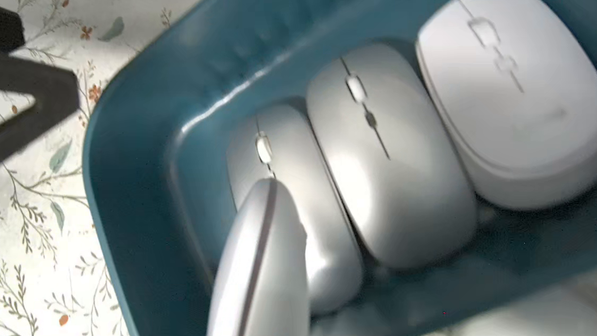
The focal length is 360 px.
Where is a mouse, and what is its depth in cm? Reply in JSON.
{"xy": [380, 132], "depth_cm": 17.5}
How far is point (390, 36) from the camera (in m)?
0.202
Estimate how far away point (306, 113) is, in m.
0.212
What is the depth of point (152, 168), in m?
0.231
